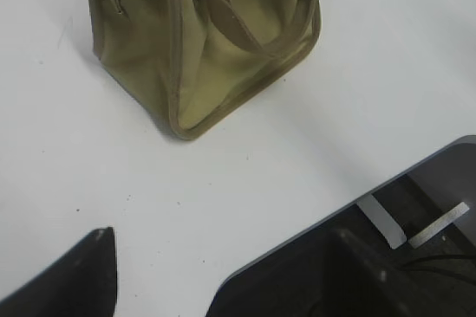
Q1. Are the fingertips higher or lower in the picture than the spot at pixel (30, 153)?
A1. lower

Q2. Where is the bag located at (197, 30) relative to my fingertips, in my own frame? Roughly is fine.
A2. 1 inch to the left / 1 inch up / 10 inches forward

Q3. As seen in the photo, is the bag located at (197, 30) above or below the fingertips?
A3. above

